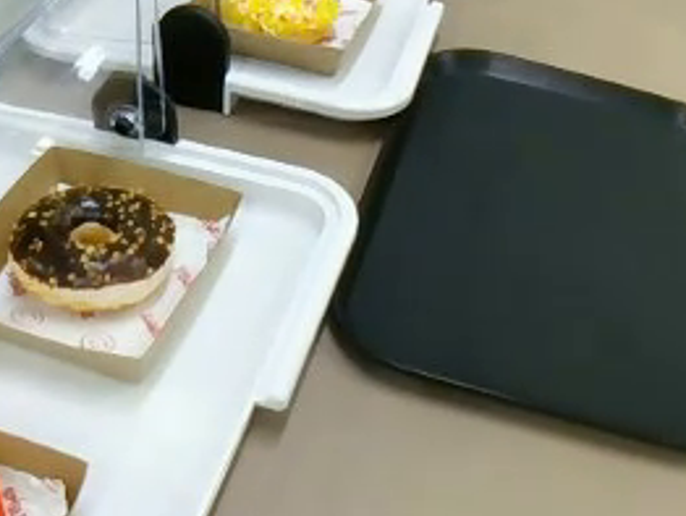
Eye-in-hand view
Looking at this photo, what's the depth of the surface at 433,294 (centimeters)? 55.8cm
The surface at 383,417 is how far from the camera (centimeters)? 48.9cm
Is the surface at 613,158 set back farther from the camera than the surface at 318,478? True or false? true
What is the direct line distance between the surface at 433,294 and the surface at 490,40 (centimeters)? 31.0cm
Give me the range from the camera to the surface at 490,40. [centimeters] 78.1cm
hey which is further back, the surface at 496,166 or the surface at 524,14 the surface at 524,14
